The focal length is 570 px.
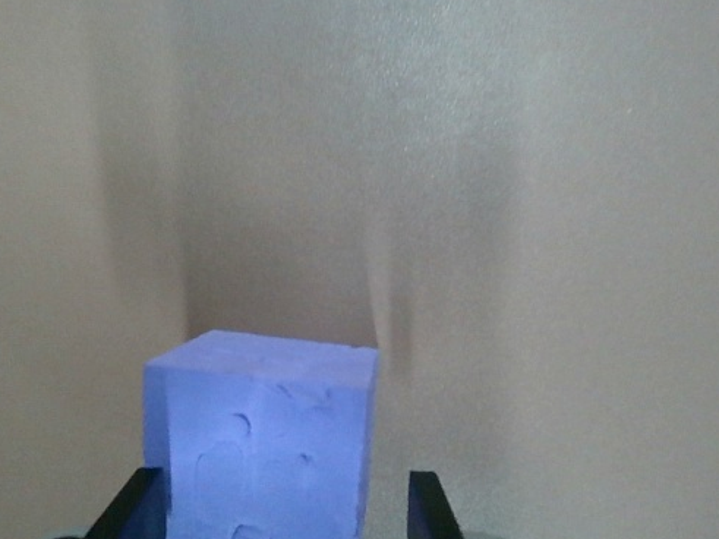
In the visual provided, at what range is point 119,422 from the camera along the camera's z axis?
0.21 meters

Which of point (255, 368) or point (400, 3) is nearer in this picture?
point (255, 368)

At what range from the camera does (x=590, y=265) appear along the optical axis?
0.20 meters

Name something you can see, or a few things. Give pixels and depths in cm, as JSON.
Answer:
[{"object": "purple block", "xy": [268, 437], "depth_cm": 14.8}]

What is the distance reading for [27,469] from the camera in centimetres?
21.7

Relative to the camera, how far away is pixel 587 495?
0.20m

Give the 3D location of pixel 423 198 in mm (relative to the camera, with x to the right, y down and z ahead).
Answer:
(22, -24, 199)

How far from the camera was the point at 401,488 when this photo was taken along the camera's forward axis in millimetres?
207

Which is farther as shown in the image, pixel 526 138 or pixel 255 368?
pixel 526 138

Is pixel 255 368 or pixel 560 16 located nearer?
pixel 255 368

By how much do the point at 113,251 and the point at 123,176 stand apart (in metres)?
0.03

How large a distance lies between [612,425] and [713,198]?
83 millimetres

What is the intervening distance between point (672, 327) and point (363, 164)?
0.12 meters

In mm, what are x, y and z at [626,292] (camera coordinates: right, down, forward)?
(90, 8, 197)

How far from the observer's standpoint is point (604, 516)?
203 millimetres

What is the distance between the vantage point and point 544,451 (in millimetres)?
203

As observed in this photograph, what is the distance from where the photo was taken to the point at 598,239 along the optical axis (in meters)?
0.20

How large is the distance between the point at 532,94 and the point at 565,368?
0.09 metres
